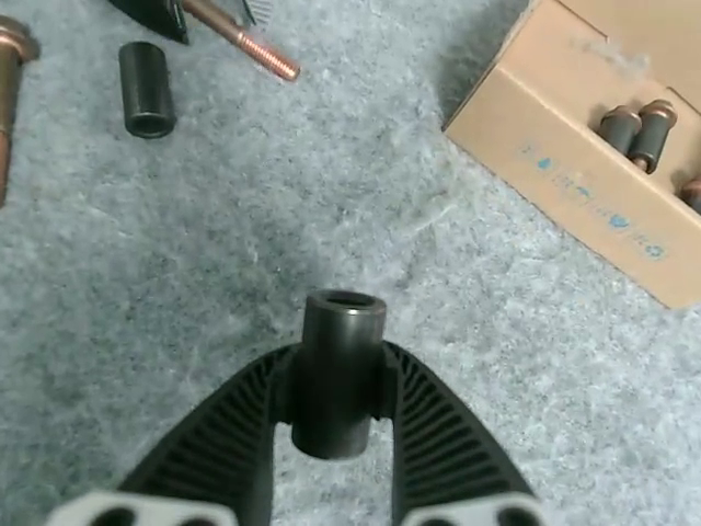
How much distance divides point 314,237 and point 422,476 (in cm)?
13.4

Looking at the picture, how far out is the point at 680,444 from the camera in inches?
9.00

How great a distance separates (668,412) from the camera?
233 mm

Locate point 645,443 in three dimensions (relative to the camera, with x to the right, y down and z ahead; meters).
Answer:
(0.126, 0.081, 0.222)

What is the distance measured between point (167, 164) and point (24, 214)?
0.05 metres

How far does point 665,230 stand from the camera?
22.0 centimetres

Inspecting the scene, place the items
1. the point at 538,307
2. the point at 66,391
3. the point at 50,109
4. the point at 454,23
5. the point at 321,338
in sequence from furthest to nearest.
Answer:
1. the point at 454,23
2. the point at 538,307
3. the point at 50,109
4. the point at 66,391
5. the point at 321,338

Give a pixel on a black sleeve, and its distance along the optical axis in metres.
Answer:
[342,330], 0.111 metres

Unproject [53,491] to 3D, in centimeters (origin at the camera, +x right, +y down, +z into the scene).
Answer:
(-9.3, 6.8, 14.8)

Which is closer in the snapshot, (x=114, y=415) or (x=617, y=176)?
(x=114, y=415)

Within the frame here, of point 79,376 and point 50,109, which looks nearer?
point 79,376

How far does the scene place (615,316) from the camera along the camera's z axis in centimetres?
24.3

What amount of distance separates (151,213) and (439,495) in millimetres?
153

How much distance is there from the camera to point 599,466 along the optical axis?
0.690 ft

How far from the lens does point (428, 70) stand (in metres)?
0.26

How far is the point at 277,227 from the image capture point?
0.20 metres

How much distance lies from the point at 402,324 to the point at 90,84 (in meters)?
0.16

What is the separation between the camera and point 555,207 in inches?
9.53
